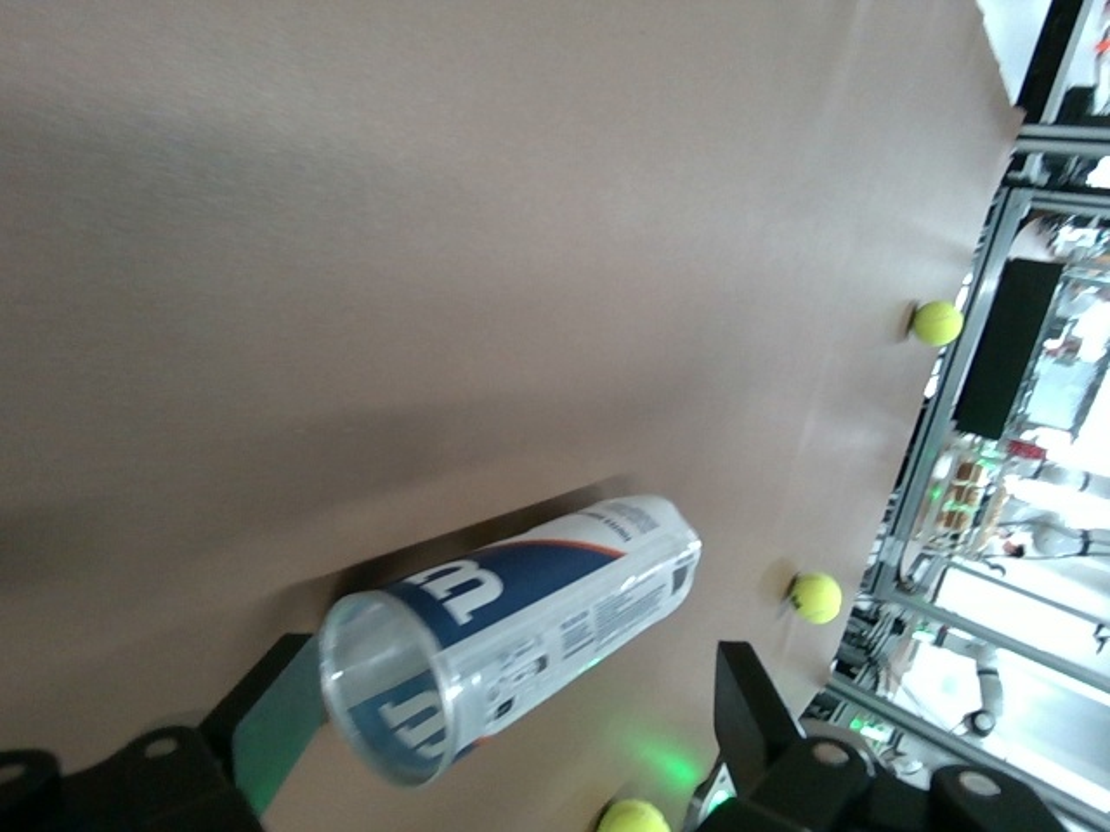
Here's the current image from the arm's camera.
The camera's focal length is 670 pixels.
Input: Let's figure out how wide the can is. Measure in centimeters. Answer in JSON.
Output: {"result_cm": 7.1}
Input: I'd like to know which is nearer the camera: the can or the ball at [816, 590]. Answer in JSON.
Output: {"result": "can"}
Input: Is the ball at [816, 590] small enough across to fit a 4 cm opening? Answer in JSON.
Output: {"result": false}
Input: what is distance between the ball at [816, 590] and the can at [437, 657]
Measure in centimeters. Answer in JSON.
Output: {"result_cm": 80.4}
